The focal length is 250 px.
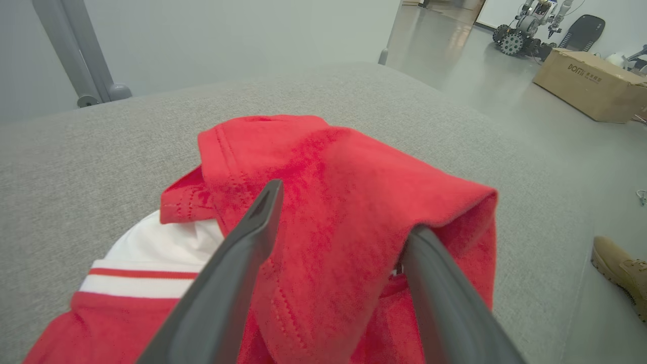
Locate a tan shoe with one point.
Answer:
(618, 270)

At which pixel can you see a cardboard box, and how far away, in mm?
[586,83], 1582 mm

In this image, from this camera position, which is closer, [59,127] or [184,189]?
[184,189]

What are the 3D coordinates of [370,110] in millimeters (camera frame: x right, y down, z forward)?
(64, -89, 347)

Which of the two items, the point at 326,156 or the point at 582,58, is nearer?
the point at 326,156

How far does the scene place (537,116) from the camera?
1483 mm

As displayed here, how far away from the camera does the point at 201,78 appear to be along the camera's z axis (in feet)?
2.106

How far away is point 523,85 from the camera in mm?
1869

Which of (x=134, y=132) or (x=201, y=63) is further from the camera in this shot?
(x=201, y=63)

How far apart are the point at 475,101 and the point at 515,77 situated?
0.893 metres

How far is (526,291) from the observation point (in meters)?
0.198

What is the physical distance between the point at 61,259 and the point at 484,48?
3.373m

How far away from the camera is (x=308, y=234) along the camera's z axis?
0.105m

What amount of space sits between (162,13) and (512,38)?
325.4 cm

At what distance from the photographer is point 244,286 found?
0.068 m

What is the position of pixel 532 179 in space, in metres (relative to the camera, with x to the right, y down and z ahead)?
(0.264, 0.007, 0.308)

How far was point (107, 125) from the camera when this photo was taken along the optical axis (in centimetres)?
24.2

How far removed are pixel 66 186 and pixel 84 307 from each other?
11.5cm

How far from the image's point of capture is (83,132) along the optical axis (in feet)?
0.748
